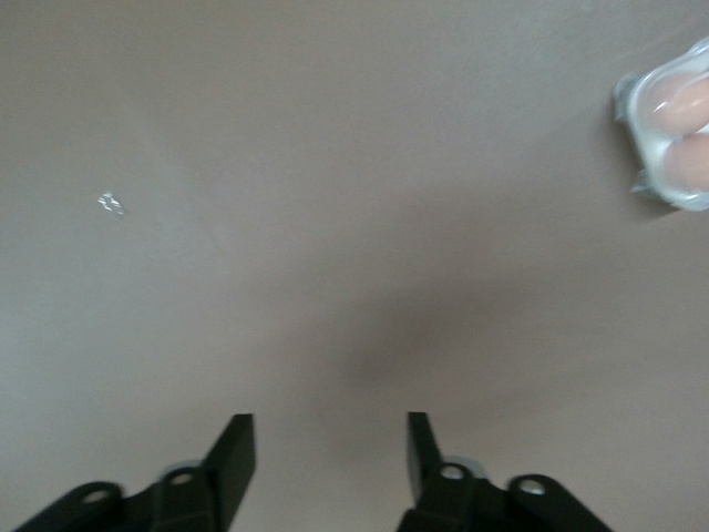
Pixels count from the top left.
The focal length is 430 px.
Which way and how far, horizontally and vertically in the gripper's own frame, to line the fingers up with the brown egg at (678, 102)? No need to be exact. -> 215 millimeters right; 160 millimeters up
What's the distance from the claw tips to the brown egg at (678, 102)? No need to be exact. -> 294 millimeters
